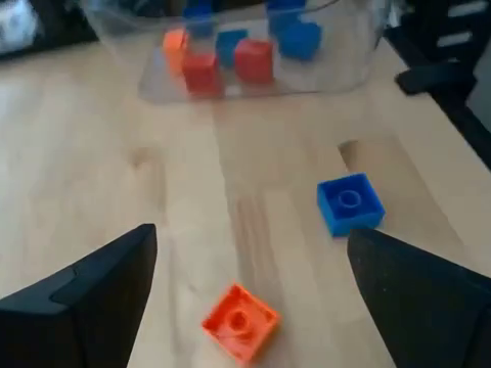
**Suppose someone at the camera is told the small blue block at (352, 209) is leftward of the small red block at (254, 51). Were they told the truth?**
no

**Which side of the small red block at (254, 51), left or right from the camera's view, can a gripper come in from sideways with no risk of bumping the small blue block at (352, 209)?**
left

